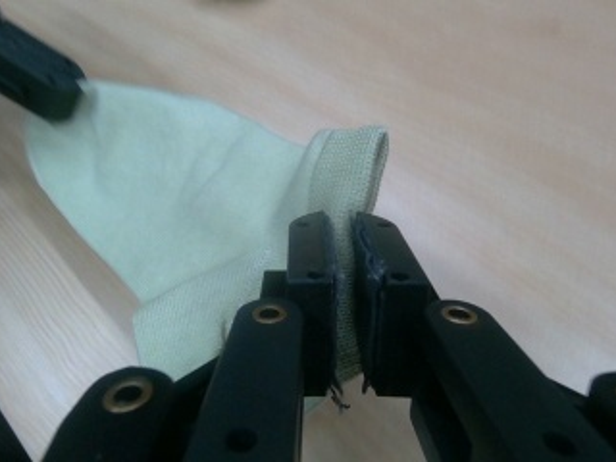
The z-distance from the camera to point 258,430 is 4.9 cm.
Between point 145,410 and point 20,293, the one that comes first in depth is point 145,410.
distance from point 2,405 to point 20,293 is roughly 4.9 cm
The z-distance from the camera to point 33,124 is 19.4 cm.
